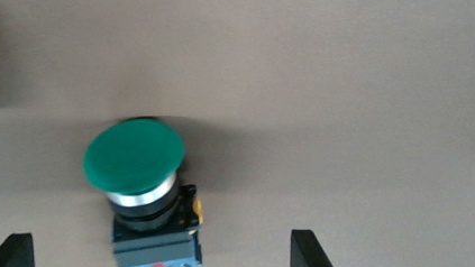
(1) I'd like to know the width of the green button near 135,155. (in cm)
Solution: about 3.7 centimetres
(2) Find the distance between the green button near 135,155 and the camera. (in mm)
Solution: about 164 millimetres
